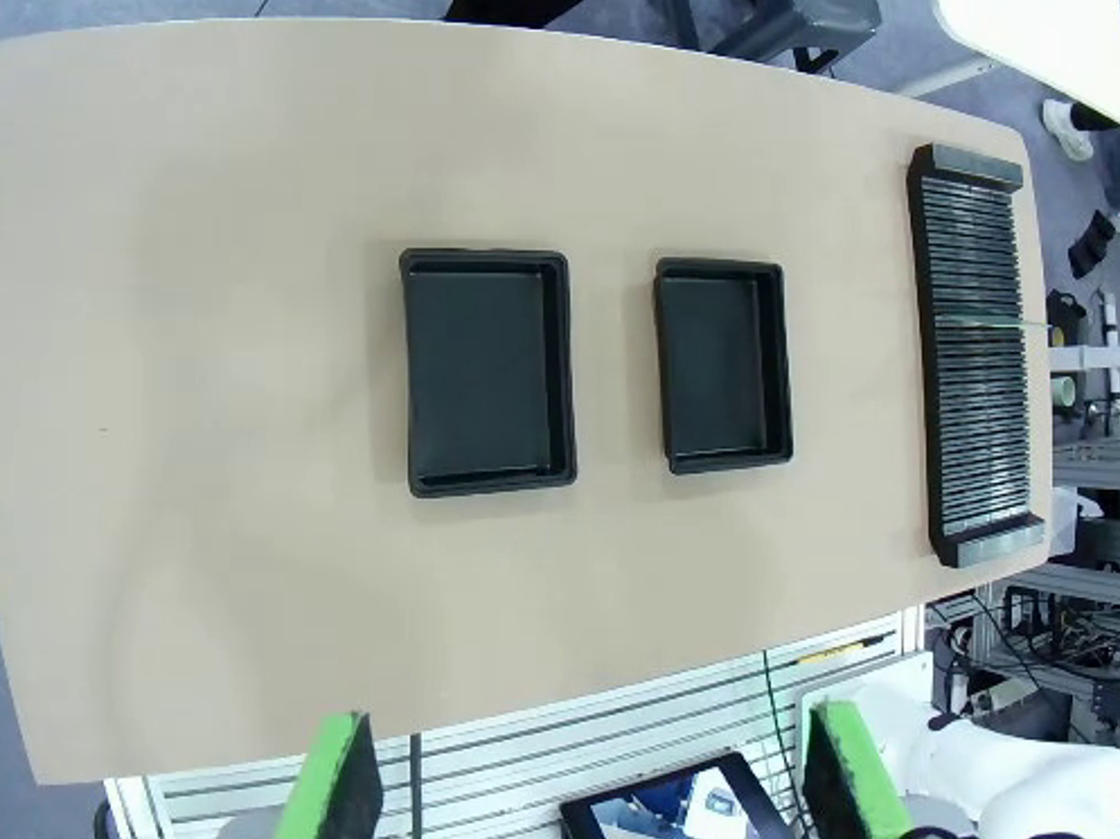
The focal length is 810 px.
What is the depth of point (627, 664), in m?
0.729
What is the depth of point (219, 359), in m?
0.562
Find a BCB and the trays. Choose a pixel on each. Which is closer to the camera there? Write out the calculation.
BCB: at (985, 328), depth ≈ 88.5 cm
Trays: at (485, 368), depth ≈ 65.2 cm
Comparison: 65.2 < 88.5
Closer: trays
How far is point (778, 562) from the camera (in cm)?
79.6
